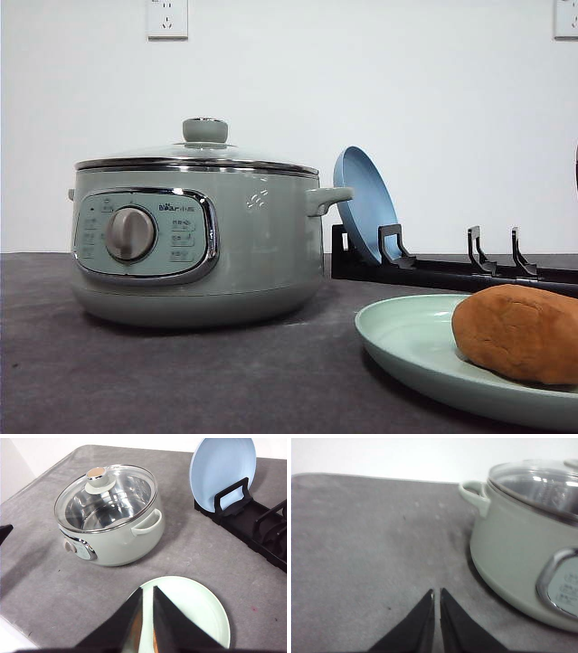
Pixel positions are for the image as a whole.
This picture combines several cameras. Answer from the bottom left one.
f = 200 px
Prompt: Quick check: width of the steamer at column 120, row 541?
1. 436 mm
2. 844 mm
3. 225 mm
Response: 3.

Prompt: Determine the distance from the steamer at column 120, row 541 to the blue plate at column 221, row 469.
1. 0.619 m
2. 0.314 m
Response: 2.

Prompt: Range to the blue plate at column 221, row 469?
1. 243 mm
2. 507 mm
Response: 2.

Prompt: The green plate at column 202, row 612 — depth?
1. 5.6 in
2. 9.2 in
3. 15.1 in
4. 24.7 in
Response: 3.

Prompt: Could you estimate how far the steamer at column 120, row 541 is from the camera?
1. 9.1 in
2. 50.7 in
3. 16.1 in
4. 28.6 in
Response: 3.

